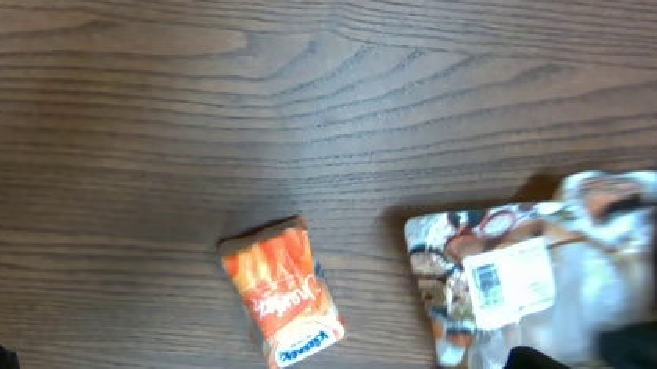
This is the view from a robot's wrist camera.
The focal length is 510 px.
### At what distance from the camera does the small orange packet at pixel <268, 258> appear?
27.5 cm.

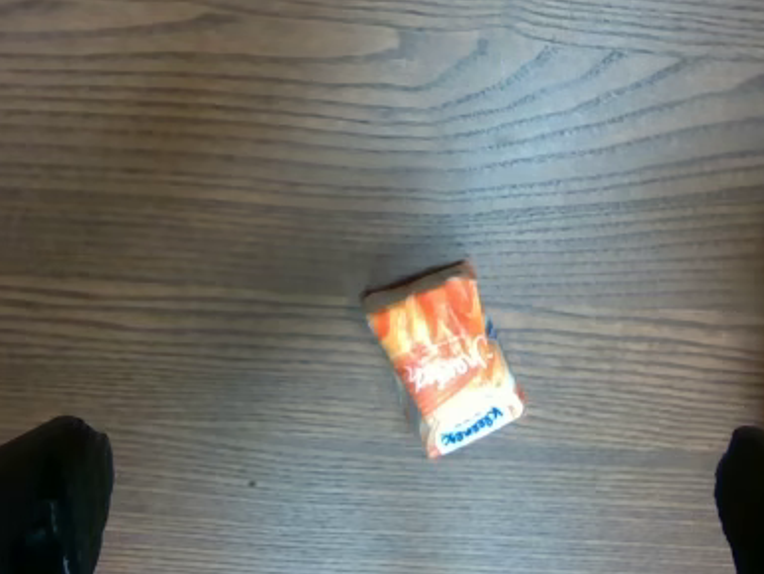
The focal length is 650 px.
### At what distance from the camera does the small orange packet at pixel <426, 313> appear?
27.5 cm.

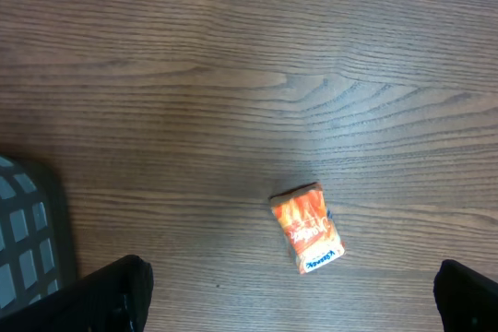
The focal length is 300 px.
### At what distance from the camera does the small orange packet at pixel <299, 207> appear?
27.5 cm.

